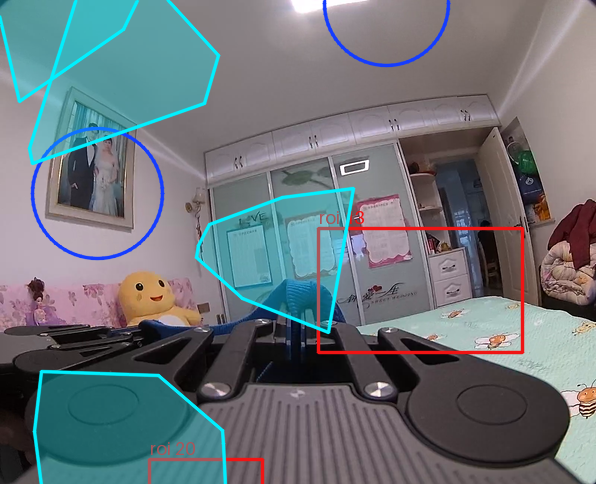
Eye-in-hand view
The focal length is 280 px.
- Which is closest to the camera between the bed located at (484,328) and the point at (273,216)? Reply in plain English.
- For the bed located at (484,328) versus the point at (273,216), closer to the camera is the bed located at (484,328).
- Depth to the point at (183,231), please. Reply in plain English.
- The camera sees the point at (183,231) at a depth of 2.37 m.
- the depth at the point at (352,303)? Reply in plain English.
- In camera coordinates, the point at (352,303) has a depth of 2.55 m.
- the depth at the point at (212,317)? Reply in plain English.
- The point at (212,317) has a depth from the camera of 2.51 m.
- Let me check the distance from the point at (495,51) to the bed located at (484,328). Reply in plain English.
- The estimated distance from the bed located at (484,328) to the point at (495,51) is 2.52 m.
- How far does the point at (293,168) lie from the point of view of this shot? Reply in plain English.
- From the lens, the point at (293,168) is about 2.77 m away.
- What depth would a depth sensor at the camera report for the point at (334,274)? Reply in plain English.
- The scene depth at the point at (334,274) is 2.61 m.
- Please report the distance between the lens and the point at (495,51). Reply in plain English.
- The point at (495,51) is at a depth of 1.65 m.
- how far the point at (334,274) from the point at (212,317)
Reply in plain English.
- In the real scene, the point at (334,274) and the point at (212,317) are separated by 1.24 m, point to point.
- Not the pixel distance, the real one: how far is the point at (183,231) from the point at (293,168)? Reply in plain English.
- The straight-line distance between the point at (183,231) and the point at (293,168) is 1.25 m.
